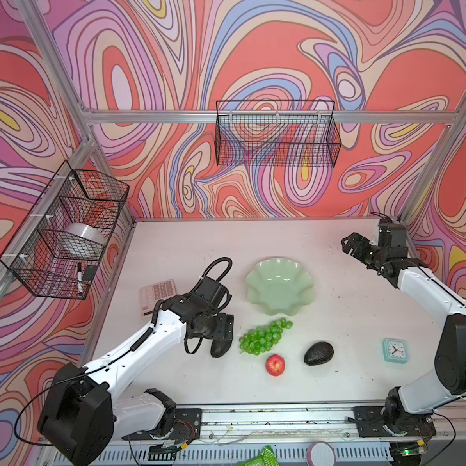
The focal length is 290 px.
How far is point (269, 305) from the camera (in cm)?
96.8
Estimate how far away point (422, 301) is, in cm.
52.5
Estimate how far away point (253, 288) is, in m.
0.97
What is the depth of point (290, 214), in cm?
127.2
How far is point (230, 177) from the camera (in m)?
1.12
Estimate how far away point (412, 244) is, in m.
1.22
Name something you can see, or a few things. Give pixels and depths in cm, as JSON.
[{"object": "small teal alarm clock", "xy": [395, 350], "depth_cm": 85.8}]
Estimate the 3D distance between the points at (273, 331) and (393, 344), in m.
0.37
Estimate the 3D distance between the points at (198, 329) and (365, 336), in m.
0.57
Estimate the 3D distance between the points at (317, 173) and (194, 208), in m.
0.53
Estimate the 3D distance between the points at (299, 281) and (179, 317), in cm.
53.9
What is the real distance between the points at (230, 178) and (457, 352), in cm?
90.3
